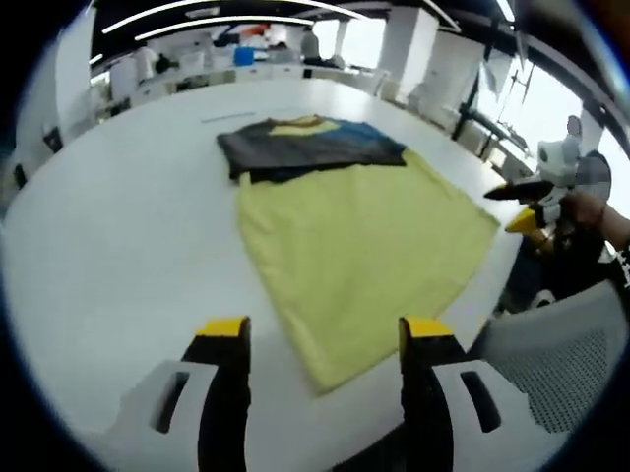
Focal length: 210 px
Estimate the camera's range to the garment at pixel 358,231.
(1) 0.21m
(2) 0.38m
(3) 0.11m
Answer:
(1)
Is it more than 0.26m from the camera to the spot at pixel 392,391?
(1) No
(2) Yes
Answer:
(1)
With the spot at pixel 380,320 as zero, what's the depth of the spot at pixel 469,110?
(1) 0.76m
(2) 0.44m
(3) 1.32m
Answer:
(2)
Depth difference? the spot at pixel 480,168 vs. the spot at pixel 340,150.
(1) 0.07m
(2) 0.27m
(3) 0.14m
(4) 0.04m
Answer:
(3)
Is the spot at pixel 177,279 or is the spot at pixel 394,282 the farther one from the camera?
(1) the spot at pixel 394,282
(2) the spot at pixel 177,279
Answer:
(1)
